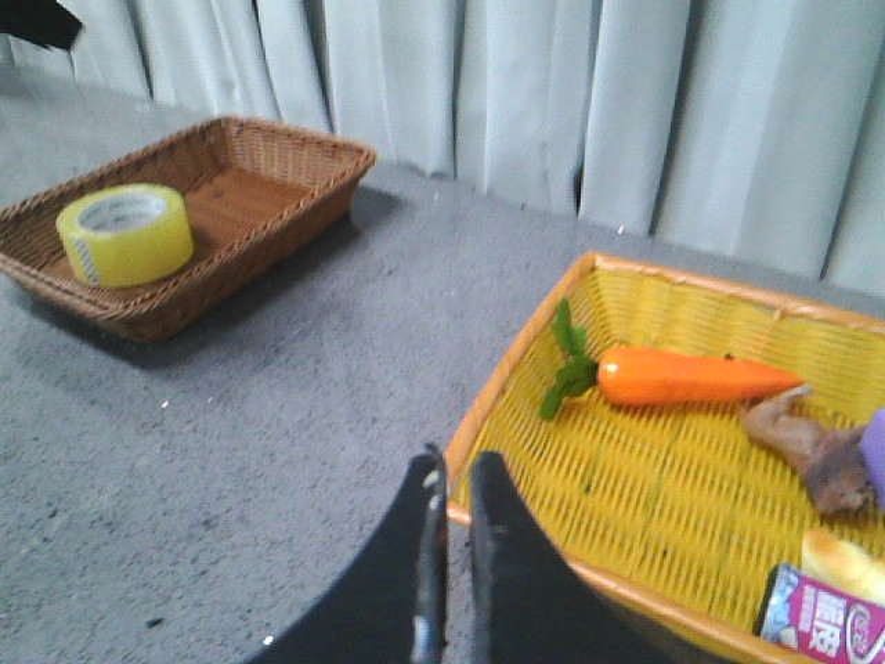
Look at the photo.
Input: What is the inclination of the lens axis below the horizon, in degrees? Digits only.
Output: 39
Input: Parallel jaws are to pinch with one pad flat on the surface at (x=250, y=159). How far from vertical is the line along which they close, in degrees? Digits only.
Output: 72
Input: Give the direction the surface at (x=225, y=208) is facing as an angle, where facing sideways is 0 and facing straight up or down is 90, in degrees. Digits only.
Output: 89
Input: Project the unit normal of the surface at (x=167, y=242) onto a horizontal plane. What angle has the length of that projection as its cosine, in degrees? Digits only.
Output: 5
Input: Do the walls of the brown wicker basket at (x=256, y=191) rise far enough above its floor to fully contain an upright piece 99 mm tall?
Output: Nope.
